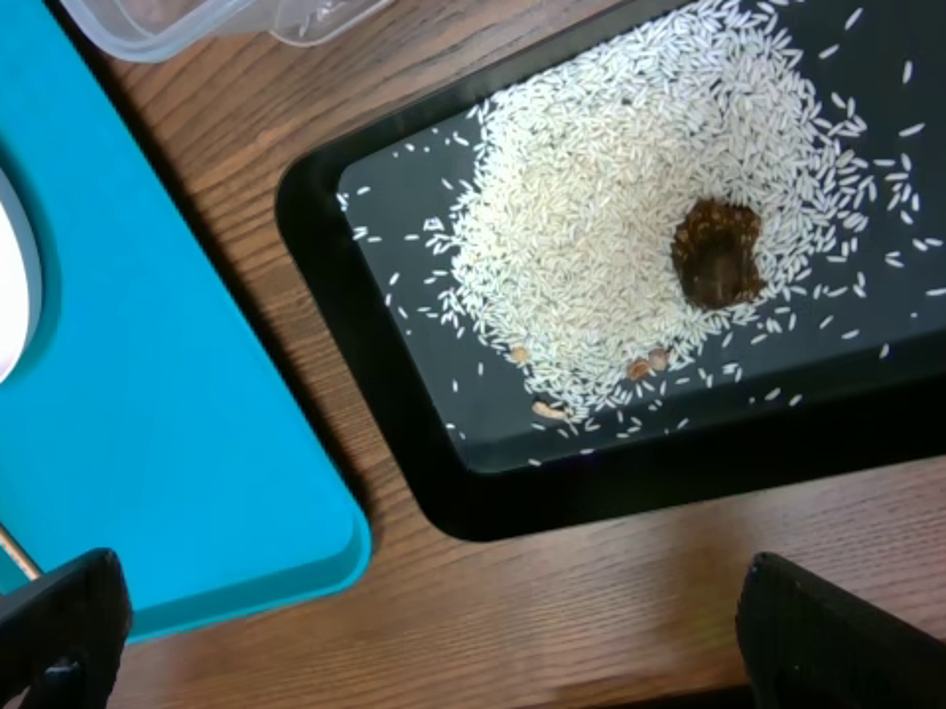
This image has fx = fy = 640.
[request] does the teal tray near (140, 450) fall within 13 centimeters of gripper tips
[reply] no
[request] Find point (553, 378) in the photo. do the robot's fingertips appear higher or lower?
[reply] lower
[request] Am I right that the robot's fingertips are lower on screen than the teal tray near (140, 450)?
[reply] yes
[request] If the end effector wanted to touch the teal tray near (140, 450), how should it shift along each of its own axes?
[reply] left by 17.4 centimeters; down by 14.0 centimeters; forward by 24.8 centimeters
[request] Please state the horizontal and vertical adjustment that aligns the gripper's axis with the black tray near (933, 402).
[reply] right by 19.9 centimeters; down by 5.2 centimeters
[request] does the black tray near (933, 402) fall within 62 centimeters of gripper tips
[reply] yes
